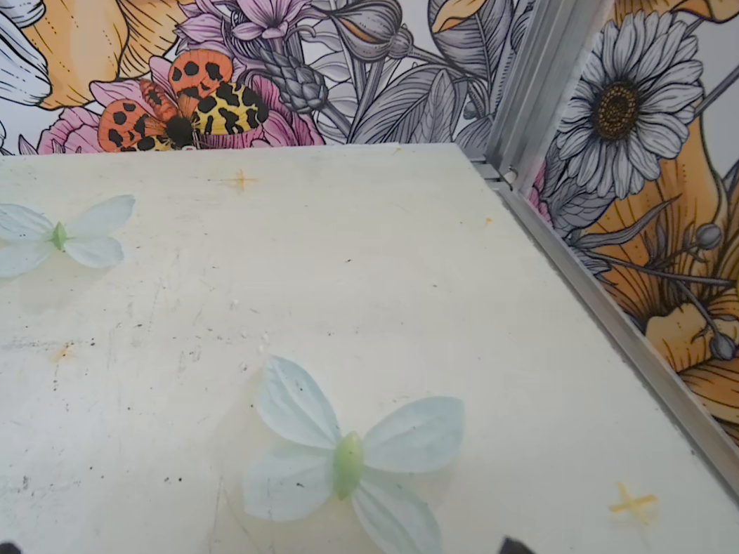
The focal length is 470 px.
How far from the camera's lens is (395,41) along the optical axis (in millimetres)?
413

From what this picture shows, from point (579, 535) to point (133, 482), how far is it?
0.188m

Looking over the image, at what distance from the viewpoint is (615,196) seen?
1.336 feet

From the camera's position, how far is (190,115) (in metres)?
0.397

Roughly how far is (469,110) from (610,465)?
0.321 metres

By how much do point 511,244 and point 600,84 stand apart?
5.87 inches

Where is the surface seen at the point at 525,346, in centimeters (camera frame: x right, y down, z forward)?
(8.1, 3.7, 28.9)

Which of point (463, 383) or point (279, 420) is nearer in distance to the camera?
point (279, 420)

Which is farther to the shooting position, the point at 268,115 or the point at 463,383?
the point at 268,115

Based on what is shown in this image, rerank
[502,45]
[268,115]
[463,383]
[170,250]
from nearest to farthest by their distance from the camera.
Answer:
[463,383] < [170,250] < [268,115] < [502,45]

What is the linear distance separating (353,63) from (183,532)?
360 mm

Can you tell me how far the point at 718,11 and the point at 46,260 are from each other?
0.428 metres

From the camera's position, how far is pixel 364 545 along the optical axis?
0.191 metres

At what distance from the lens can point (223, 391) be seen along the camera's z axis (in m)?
0.227

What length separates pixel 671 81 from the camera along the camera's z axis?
0.362m

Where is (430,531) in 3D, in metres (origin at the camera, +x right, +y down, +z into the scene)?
(0.023, 0.098, 0.202)

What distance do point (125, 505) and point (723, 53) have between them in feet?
1.294

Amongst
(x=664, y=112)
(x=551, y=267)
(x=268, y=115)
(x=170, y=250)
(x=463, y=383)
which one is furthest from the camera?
(x=268, y=115)

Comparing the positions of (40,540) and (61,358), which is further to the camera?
(61,358)

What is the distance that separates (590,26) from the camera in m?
0.412

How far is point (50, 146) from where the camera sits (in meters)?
0.373

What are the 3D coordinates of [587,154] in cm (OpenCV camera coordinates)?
(16.3, -8.9, 42.8)

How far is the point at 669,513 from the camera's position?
0.766 feet
